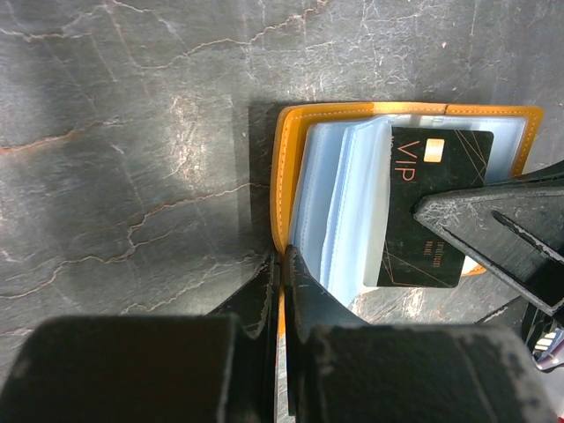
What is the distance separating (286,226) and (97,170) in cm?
7.4

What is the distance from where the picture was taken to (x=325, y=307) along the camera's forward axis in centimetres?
8.6

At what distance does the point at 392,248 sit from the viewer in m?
0.177

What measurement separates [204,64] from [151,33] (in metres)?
0.018

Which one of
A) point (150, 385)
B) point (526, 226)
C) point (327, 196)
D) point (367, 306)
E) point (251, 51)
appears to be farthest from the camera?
point (367, 306)

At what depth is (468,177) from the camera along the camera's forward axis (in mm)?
170

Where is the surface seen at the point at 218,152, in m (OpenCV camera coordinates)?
(-0.025, -0.021, 0.124)

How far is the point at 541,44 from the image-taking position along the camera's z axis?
8.67 inches

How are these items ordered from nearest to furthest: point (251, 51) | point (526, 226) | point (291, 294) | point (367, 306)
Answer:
point (291, 294) < point (251, 51) < point (526, 226) < point (367, 306)

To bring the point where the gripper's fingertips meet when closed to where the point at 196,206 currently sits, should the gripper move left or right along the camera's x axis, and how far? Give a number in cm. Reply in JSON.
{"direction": "left", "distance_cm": 3.1}

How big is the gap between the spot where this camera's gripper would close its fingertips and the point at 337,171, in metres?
0.043

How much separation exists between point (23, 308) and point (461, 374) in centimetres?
12.4

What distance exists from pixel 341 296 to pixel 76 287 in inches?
4.45

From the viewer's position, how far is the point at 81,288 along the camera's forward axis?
0.113 m

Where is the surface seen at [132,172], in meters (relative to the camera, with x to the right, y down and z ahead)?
(-0.050, -0.013, 0.111)

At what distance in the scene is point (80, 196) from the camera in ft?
0.343

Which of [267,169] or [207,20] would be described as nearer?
[207,20]

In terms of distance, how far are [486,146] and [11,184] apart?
18.9cm

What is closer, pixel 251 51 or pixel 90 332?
pixel 90 332

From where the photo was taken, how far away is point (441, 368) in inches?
1.21

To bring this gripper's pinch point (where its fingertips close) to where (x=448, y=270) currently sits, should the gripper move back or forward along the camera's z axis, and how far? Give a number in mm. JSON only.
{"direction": "forward", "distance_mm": 33}

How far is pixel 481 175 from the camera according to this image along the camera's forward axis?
17.0cm

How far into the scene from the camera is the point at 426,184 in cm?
16.9

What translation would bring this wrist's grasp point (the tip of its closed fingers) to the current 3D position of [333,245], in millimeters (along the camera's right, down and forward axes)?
(22, -5, 3)

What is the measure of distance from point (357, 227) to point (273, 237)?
0.136ft

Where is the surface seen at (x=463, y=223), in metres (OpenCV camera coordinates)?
(0.087, 0.005, 0.169)

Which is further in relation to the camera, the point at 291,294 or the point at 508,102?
the point at 508,102
